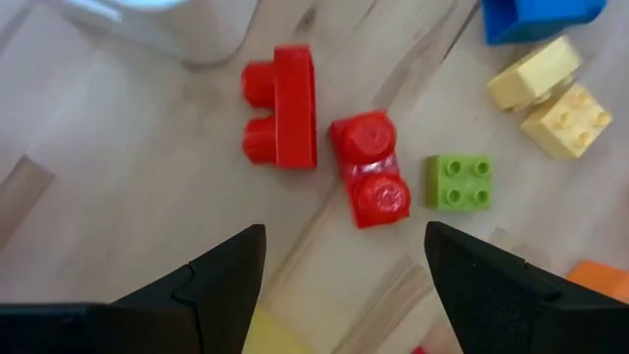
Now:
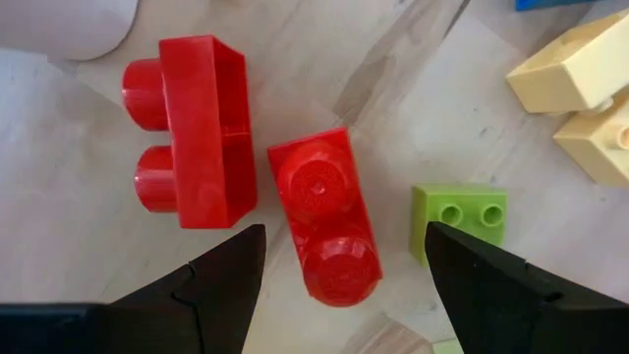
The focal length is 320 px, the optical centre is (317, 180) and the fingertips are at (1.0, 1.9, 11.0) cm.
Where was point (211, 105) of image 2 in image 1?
[305, 87]
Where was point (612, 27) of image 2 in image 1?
[545, 49]
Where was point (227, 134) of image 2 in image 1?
[311, 107]
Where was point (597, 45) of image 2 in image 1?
[536, 59]
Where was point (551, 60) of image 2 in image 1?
[511, 71]
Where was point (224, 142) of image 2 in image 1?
[311, 111]
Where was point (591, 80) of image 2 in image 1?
[535, 79]
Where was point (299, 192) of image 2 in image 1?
[358, 145]
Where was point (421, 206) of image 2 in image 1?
[433, 168]
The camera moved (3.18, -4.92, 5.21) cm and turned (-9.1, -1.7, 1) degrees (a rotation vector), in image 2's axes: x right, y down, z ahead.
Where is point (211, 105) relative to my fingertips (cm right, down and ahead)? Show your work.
Same point in image 1: (305, 87)
Lens distortion: small
Without the rotation = (305, 87) rotated by (9.1, 1.7, -1) degrees = (312, 29)
Disparity in x = 312 − 211 = 101 px
Pixels from centre = 312 − 317 = -5 px
Depth = (focal length × move right − pixels from centre × move ahead) / disparity = (320 × 3.18 − (-5) × 5.21) / 101 = (1017.6 − (-26.05)) / 101 = 1043.65 / 101 = 10.3 cm
Right of the camera = (x − centre x) × depth / focal length = (211 − 317) × 10.3 / 320 = -3.4 cm
Down from the camera = (y − centre y) × depth / focal length = (105 − 180) × 10.3 / 320 = -2.4 cm
Offset = (right, down, depth) − fingertips = (-3.4, -2.4, 10.3) − (1.0, 1.9, 11.0) = (-4.4, -4.3, -0.7) cm
Between the fingers? no
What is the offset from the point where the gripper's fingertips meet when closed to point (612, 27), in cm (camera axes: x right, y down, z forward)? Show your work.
Same point in image 1: (545, 49)
Lens distortion: small
Without the rotation = (545, 49) rotated by (9.1, 1.7, -1) degrees = (577, -24)
Disparity in y = -24 − 27 = -51 px
Pixels from centre = -24 − 180 = -204 px
Depth = (focal length × move down − pixels from centre × move ahead) / disparity = (320 × (-4.92) − (-204) × 5.21) / (-51) = (-1574.4 − (-1062.84)) / (-51) = -511.56 / (-51) = 10.0 cm
Right of the camera = (x − centre x) × depth / focal length = (612 − 317) × 10.0 / 320 = 9.2 cm
Down from the camera = (y − centre y) × depth / focal length = (27 − 180) × 10.0 / 320 = -4.8 cm
Offset = (right, down, depth) − fingertips = (9.2, -4.8, 10.0) − (1.0, 1.9, 11.0) = (8.2, -6.7, -1.0) cm
Between the fingers? no
